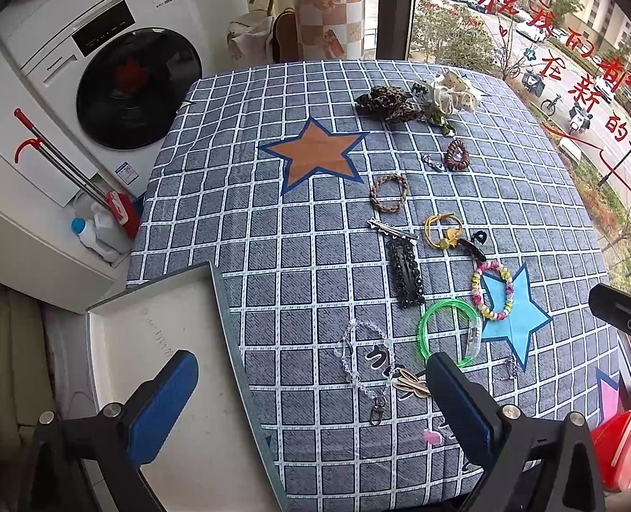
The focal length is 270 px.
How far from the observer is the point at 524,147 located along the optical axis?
1.231ft

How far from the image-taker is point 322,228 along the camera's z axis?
1.075ft

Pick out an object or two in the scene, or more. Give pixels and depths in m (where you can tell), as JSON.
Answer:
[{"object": "white tray", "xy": [140, 348], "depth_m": 0.279}, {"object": "red container", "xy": [629, 449]}, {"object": "pink charm", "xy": [432, 437], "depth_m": 0.223}, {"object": "checked tablecloth", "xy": [263, 221], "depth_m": 0.338}, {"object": "mop", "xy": [70, 172]}, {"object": "washing machine", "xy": [127, 80], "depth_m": 0.641}]

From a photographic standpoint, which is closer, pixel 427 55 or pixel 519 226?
pixel 519 226

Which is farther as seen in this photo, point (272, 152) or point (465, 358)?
point (272, 152)

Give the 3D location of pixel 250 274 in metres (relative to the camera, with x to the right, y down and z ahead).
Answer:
(-0.076, 0.021, 0.311)

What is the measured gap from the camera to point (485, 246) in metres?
0.304

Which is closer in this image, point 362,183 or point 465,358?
point 465,358

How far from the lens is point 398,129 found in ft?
1.280

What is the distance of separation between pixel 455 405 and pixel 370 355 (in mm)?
200

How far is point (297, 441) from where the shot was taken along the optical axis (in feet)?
0.772

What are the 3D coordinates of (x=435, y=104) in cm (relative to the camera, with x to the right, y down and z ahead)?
(19.2, -24.7, 35.7)

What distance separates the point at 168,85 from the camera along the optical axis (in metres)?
0.769

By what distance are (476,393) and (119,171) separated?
1.286 metres

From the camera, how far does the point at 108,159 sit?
2.695 ft

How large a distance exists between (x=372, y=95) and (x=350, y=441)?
0.488m

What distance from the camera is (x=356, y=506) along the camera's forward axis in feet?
0.647

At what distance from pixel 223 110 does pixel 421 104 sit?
14.52 inches
